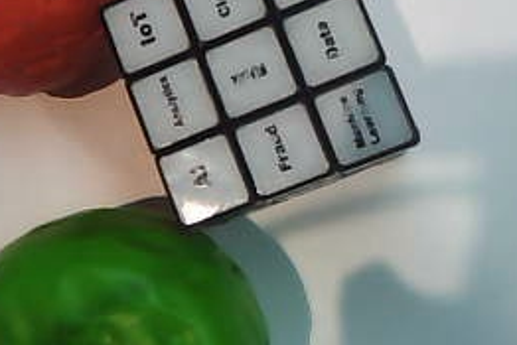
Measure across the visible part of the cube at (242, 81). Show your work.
Actual size ~ 5.6 cm
Opposite edges: (141, 124), (372, 26)
Size in the image = sqrt((372 - 141)**2 + (124 - 26)**2) = 251 px
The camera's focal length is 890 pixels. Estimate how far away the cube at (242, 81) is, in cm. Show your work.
Distance = focal length * actual size / size in the image = 890 * 5.6 / 251 = 19.9 cm
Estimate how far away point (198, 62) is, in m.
0.204
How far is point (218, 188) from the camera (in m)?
0.203
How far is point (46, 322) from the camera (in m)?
0.199
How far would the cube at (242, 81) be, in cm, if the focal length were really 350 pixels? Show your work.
Distance = focal length * actual size / size in the image = 350 * 5.6 / 251 = 7.8 cm
